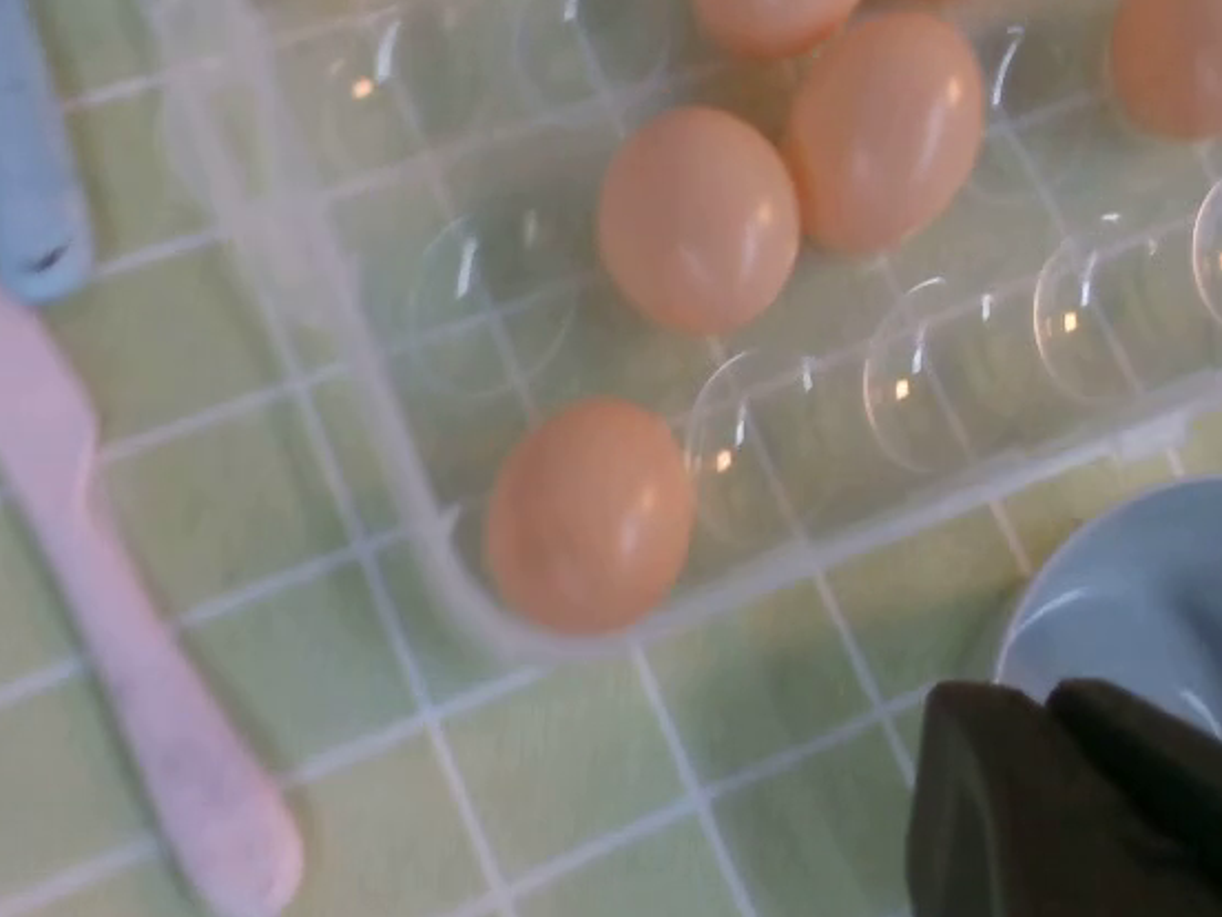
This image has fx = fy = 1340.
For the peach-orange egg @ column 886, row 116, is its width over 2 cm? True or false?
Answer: true
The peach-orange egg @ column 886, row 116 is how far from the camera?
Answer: Its depth is about 29.3 cm.
